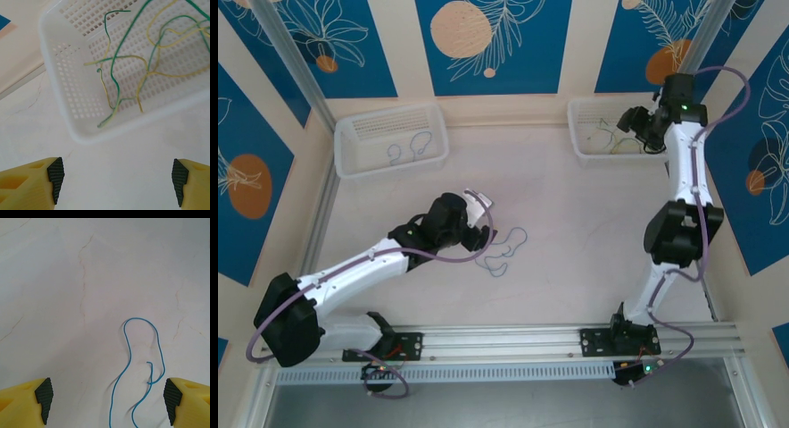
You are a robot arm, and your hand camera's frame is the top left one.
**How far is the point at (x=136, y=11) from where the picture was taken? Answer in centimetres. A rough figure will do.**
About 34 cm from the camera.

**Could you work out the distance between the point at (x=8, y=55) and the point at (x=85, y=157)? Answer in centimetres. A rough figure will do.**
They're about 29 cm apart.

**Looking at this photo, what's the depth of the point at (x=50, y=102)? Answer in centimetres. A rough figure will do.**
Estimated at 44 cm.

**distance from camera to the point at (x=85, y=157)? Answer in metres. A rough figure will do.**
Maybe 0.38 m.

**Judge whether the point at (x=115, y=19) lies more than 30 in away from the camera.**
no

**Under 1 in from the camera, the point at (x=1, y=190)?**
no

